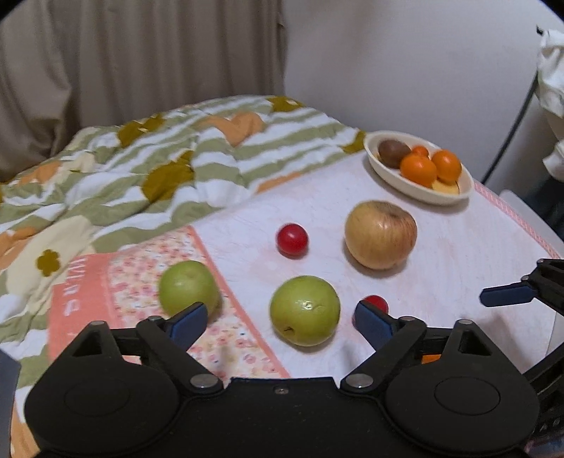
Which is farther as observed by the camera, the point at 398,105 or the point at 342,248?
the point at 398,105

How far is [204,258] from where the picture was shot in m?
0.257

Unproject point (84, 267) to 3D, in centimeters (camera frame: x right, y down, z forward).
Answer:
(-24.1, 2.6, 25.4)

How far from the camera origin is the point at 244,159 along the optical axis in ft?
2.489

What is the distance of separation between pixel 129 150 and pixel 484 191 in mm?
1014

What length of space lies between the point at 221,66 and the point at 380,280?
1391 mm

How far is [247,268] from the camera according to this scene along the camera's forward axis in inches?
9.96

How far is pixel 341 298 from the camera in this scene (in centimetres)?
23.4

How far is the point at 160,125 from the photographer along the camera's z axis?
891mm

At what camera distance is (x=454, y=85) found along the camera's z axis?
617 millimetres

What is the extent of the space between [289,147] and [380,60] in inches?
21.40

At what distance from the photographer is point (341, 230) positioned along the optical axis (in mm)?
294

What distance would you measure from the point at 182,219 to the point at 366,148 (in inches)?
14.30

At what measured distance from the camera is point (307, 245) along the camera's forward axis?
263mm

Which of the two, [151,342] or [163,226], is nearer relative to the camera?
[151,342]

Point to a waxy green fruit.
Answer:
(305, 310)

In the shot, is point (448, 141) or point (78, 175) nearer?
point (78, 175)

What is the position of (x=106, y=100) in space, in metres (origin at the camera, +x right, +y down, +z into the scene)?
(-0.814, -0.680, 0.883)
